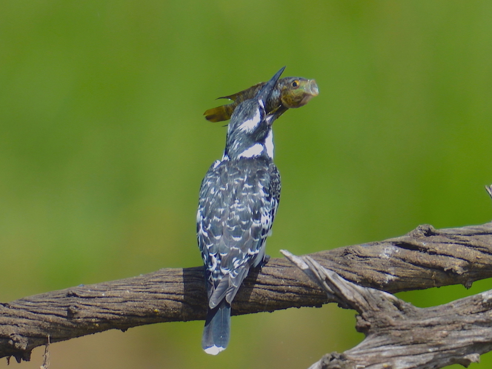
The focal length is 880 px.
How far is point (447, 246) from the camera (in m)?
0.602
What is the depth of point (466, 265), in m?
0.600
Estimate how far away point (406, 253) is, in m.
0.603
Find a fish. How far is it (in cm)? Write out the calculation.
Location: (276, 101)
Opposite edges: (203, 113), (319, 88)
Apparent size = sqrt((319 - 203)^2 + (113 - 88)^2) = 119 px
Physical size ≈ 9.5 cm
Depth = focal length * physical size / apparent size = 880 * 9.5 / 119 = 70.3 cm
